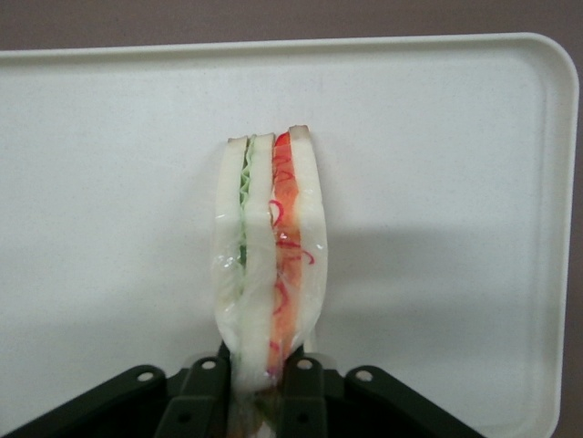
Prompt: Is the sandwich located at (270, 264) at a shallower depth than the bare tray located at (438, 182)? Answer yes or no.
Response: Yes

